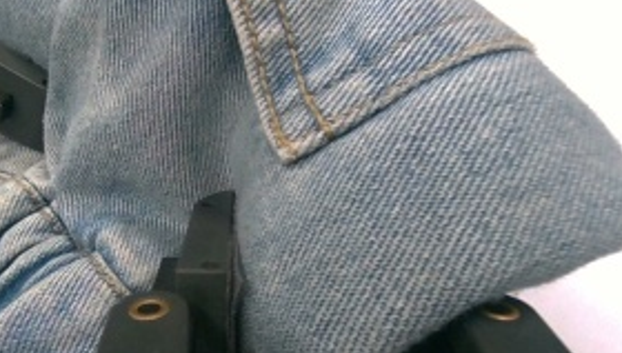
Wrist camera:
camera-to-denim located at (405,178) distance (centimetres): 7
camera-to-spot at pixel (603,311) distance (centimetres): 17
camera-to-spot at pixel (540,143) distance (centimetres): 7
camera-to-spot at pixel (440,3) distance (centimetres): 8
